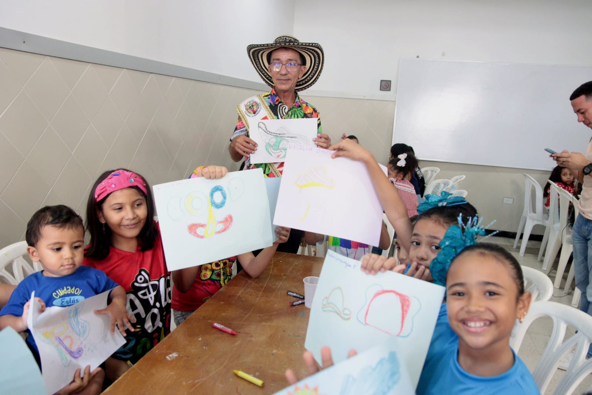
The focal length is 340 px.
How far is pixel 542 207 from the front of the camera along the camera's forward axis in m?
4.62

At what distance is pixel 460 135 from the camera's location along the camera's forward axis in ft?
17.5

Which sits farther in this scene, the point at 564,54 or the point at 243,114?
the point at 564,54

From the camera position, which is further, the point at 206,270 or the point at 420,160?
the point at 420,160

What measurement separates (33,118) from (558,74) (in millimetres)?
6288

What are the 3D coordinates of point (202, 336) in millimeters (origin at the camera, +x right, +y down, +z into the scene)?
(-300, 447, 1091)

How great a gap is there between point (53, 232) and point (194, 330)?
1.86 feet

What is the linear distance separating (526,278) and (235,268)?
1773 millimetres

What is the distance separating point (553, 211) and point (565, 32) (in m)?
2.89

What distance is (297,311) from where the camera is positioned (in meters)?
1.27

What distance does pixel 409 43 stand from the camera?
530cm

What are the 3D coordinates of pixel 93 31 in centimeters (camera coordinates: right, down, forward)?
(-110, -90, 183)

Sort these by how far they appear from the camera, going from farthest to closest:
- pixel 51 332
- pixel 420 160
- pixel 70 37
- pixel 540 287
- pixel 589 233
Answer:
pixel 420 160 → pixel 589 233 → pixel 70 37 → pixel 540 287 → pixel 51 332

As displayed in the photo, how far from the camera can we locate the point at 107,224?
141 centimetres

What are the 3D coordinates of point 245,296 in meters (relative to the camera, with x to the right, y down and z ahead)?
(-0.20, 0.40, 1.36)

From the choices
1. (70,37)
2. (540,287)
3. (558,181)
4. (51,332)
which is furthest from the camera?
(558,181)

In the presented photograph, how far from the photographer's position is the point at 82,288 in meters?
1.18

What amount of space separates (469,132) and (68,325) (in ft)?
18.6

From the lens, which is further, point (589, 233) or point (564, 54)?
point (564, 54)

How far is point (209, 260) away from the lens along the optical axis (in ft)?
4.18

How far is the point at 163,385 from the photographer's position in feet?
2.89

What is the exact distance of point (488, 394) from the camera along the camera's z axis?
70cm

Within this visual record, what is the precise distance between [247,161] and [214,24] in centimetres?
173
